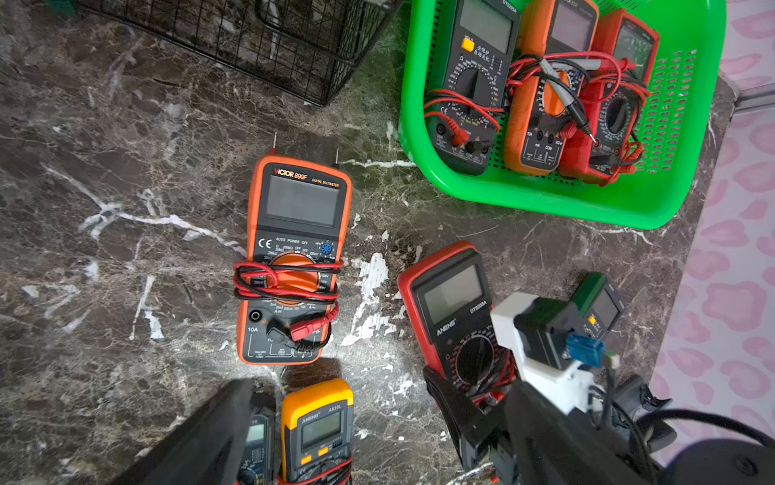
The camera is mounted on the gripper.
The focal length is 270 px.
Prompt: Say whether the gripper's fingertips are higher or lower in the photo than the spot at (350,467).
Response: Higher.

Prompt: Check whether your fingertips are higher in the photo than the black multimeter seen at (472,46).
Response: No.

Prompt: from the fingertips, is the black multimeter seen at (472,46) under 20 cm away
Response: No.

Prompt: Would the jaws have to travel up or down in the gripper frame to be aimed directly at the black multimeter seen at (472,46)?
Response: Up.

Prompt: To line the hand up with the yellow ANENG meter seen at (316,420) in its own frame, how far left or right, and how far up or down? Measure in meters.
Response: Left: 0.060 m; down: 0.170 m.

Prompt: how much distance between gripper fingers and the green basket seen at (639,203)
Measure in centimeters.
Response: 40.1 cm.

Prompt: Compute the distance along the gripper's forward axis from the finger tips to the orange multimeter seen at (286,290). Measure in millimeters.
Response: 115 mm.

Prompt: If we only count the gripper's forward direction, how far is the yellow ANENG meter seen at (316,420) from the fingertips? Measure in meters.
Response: 0.097 m.

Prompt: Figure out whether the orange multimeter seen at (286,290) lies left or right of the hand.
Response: Left.

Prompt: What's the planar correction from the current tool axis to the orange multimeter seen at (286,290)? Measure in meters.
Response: Left: 0.074 m; down: 0.042 m.

